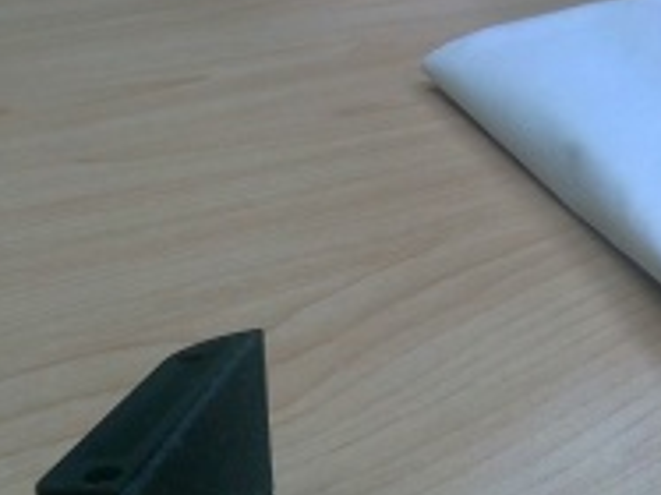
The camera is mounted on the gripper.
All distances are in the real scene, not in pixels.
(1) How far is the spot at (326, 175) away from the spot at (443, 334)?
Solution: approximately 0.086 meters
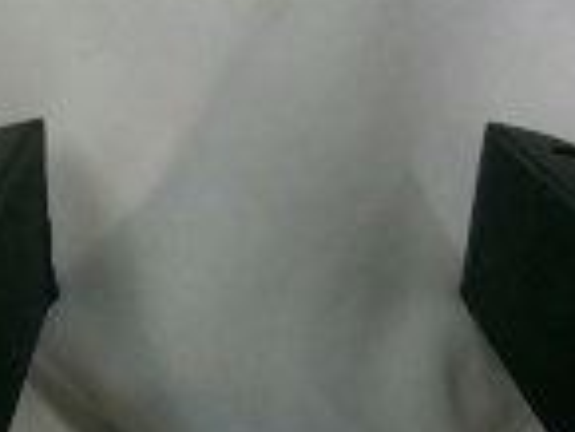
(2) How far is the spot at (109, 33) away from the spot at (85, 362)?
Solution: approximately 0.045 meters
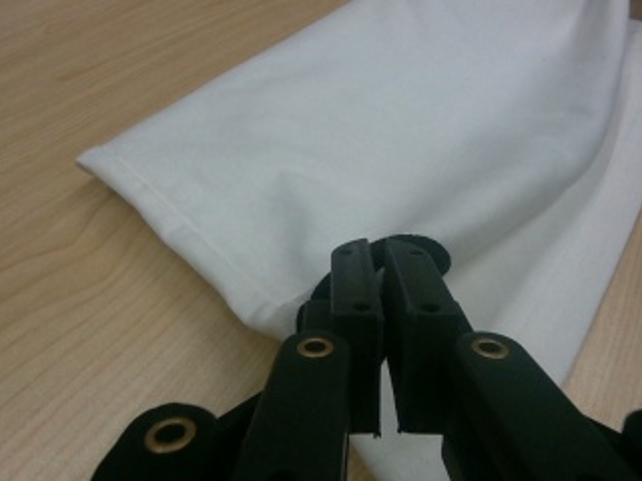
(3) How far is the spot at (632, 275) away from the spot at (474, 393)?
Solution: approximately 0.155 meters
